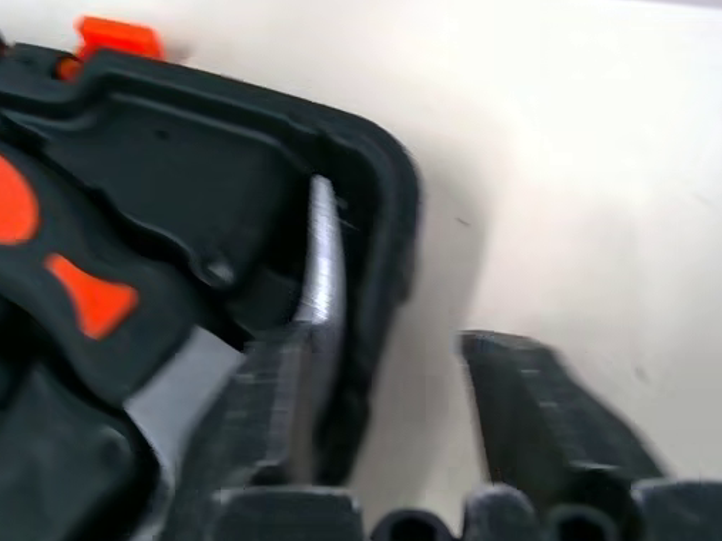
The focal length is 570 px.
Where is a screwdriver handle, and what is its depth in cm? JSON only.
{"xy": [30, 237], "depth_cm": 13.0}
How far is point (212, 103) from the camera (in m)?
0.14
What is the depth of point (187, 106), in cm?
14.3
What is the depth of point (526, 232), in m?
0.13
